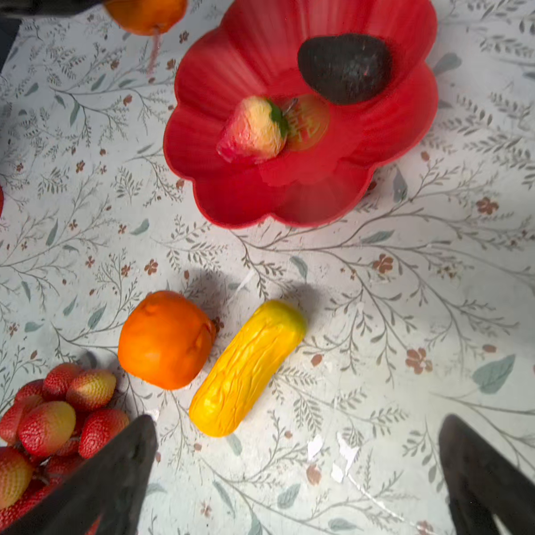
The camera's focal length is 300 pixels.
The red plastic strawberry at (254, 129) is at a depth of 26.4 cm.
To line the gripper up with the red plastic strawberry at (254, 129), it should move 3.6 cm to the left and 6.4 cm up.
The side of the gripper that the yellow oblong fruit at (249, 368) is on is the left.
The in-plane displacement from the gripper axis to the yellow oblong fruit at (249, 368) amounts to 3.5 cm to the left and 8.4 cm down.
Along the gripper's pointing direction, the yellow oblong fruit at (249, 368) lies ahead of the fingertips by 10.8 cm.
